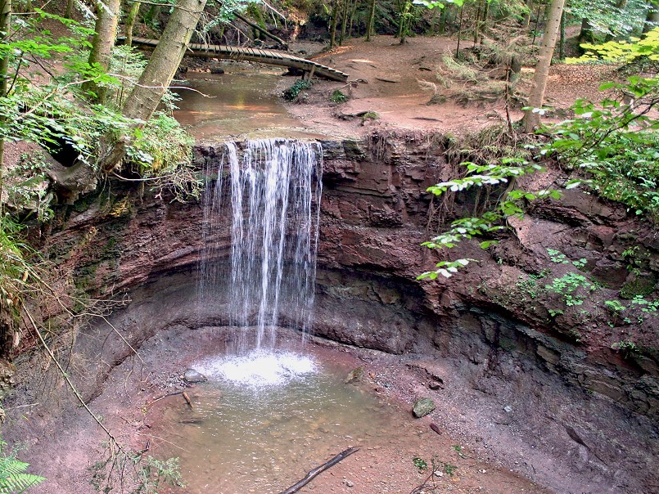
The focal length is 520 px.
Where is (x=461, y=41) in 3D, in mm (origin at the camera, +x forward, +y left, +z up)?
(19416, -4831, 7566)

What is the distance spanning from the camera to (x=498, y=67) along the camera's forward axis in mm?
10743

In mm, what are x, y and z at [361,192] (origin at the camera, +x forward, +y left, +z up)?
(10521, -634, 1091)

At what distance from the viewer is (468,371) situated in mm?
9838

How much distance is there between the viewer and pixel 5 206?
553 cm

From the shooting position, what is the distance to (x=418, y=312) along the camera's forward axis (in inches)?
422

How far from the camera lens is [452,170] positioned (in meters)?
10.3

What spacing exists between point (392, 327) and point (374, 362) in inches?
33.7

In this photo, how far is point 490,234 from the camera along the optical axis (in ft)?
33.4

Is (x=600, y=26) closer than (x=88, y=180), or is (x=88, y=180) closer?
(x=88, y=180)

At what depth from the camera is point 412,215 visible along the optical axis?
34.9ft

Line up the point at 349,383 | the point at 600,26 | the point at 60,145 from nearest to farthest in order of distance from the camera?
the point at 60,145, the point at 349,383, the point at 600,26

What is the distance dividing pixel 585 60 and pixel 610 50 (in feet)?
7.27

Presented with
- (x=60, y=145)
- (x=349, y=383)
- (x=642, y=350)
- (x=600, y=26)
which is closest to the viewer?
(x=60, y=145)

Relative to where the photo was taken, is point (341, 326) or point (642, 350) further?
point (341, 326)

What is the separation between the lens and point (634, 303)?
8550 millimetres

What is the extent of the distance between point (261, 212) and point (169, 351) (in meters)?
3.17

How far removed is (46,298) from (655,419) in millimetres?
8767

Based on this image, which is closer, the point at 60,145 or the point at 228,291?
the point at 60,145

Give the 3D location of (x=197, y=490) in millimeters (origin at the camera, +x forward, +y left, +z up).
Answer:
(6907, 1757, -3242)

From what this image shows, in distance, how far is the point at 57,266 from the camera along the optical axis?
713cm

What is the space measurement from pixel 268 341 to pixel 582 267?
6119 millimetres

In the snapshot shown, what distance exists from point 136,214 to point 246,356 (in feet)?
12.1
